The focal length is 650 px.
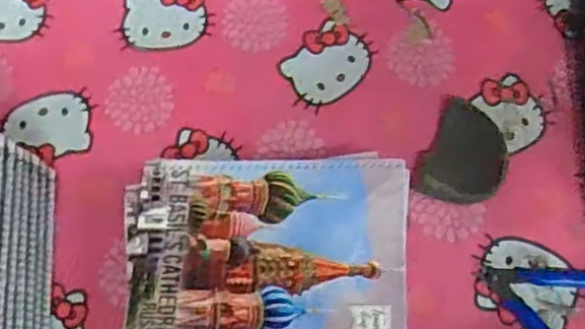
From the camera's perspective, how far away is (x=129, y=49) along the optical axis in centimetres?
66.3

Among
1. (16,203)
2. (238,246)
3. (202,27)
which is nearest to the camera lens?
(238,246)

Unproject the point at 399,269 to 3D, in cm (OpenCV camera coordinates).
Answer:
(7.8, 7.6, 46.7)

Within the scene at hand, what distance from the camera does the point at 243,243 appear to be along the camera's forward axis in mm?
496

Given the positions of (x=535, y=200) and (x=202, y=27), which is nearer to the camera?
(x=535, y=200)

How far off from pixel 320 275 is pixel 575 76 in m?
0.296

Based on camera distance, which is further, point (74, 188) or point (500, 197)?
point (74, 188)

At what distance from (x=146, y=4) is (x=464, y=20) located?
306mm

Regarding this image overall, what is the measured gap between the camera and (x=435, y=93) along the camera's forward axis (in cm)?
58.5

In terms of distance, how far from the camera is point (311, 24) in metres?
0.634

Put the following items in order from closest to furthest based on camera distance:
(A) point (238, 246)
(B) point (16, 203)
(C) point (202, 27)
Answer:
(A) point (238, 246)
(B) point (16, 203)
(C) point (202, 27)

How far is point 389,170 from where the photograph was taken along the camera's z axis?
0.494 metres

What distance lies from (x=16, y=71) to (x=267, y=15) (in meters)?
0.235

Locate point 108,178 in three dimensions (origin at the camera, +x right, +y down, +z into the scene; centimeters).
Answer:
(-15.6, 1.3, 61.2)

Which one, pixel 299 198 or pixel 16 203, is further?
pixel 16 203

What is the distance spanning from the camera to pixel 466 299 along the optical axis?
1.688 feet

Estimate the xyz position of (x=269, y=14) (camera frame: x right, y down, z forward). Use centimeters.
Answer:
(-1.9, -14.2, 64.5)

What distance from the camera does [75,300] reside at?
57.5cm

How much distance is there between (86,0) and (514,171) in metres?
0.441

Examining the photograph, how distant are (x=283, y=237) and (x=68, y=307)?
0.202 m

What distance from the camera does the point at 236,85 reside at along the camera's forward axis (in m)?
0.627

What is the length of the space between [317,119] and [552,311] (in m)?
0.265

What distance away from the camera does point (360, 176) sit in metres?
0.497
